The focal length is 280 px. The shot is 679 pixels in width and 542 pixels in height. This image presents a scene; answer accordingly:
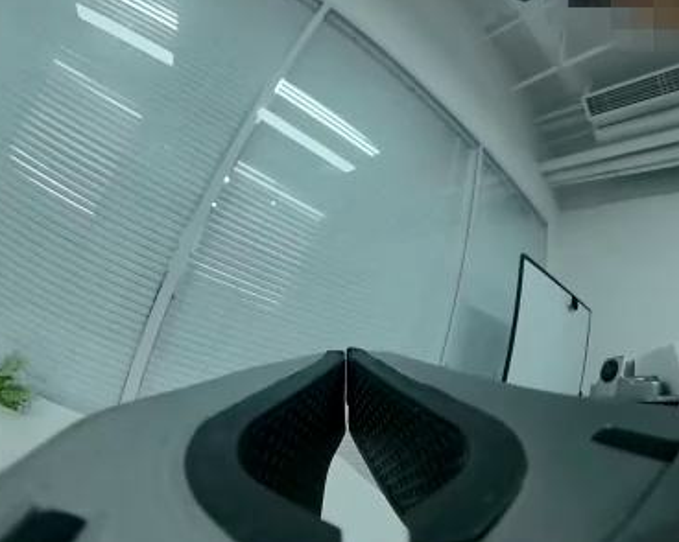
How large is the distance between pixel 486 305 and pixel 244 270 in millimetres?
1241

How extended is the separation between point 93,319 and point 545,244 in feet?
8.51

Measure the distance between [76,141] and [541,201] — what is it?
2.59m

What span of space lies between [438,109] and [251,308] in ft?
4.07

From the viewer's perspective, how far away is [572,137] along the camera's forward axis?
1798mm

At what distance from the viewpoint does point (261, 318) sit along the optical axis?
79.5cm

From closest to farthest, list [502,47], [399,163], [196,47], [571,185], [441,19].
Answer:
[196,47] → [399,163] → [441,19] → [502,47] → [571,185]

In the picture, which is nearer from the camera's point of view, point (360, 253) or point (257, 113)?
point (257, 113)

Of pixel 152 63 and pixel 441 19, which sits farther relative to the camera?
pixel 441 19

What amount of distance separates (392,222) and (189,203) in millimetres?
711

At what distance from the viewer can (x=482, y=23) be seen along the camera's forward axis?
4.800ft

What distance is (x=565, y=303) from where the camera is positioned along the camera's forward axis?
52.71 inches

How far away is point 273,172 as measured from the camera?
78.9 centimetres

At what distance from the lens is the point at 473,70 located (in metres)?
1.34

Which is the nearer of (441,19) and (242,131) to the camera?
(242,131)

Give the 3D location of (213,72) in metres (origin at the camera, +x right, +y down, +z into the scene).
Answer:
(-0.385, -0.582, 0.651)

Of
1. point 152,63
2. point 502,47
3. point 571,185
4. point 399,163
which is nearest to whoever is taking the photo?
point 152,63

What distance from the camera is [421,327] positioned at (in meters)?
1.14

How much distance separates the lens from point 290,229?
2.723 ft

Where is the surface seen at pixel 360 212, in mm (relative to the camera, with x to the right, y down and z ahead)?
(76, -204, 964)

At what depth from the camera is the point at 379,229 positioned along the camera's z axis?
1.01m

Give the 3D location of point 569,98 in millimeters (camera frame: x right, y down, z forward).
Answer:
(1961, -1334, 1654)

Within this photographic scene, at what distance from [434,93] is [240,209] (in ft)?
3.58
